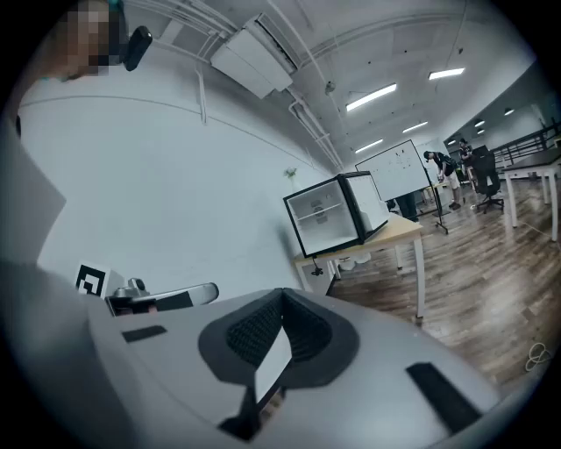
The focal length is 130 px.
[INFO] pixel (272,250) camera depth: 103.0cm
[INFO] range to pixel (314,169): 313.3cm
[INFO] depth to the fridge near (337,215): 104.3cm
[INFO] pixel (223,162) camera depth: 91.5cm
[INFO] distance camera to pixel (210,249): 65.7cm
[INFO] pixel (361,167) to pixel (344,210) depth separation: 137.4cm
